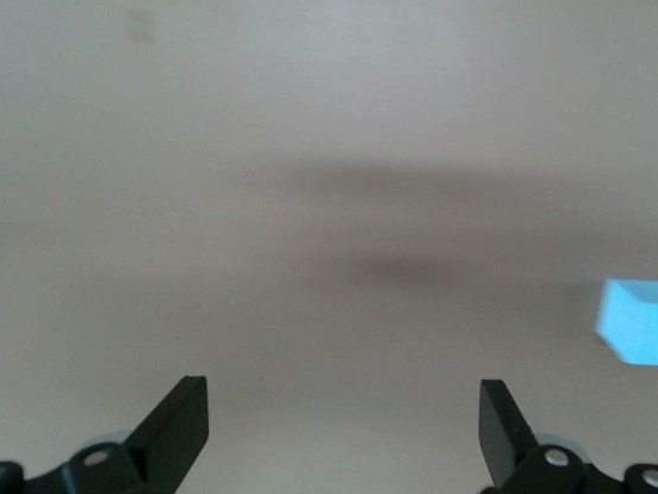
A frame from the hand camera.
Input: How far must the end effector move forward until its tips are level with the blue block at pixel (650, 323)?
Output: about 10 in
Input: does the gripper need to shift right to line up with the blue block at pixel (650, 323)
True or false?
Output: true
